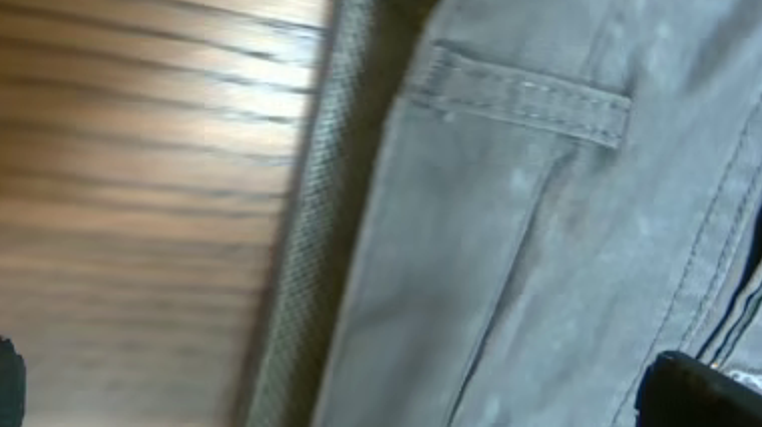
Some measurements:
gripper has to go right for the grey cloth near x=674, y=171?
yes
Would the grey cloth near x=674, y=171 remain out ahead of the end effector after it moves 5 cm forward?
yes
